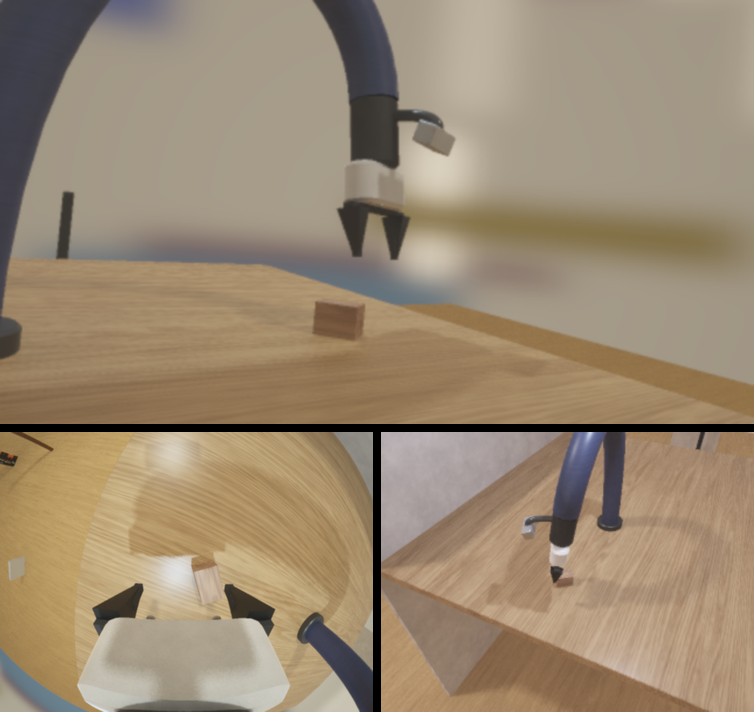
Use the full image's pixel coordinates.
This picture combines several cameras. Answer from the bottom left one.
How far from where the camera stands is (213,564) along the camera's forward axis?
0.186m

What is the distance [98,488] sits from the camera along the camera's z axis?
890 millimetres

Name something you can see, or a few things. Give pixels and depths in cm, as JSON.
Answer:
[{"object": "block", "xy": [208, 581], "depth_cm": 18.5}]

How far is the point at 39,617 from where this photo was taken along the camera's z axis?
3.787 feet

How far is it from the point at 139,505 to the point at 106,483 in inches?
2.58

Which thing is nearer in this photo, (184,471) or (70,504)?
(184,471)

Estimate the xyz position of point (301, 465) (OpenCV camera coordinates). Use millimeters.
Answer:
(221, -204, 173)

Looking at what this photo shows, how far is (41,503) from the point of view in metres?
0.833

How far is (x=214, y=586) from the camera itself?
18.7cm

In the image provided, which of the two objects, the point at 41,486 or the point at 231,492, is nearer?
the point at 231,492

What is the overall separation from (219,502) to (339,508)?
327mm

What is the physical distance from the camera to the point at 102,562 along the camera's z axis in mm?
202

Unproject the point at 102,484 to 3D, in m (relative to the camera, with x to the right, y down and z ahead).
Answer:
(-0.642, -0.669, 0.885)

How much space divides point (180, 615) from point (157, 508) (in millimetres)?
167

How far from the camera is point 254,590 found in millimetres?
233

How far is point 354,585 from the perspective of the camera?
0.272m

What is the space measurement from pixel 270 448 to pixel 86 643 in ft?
1.697

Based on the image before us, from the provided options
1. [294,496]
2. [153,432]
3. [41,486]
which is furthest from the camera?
[41,486]
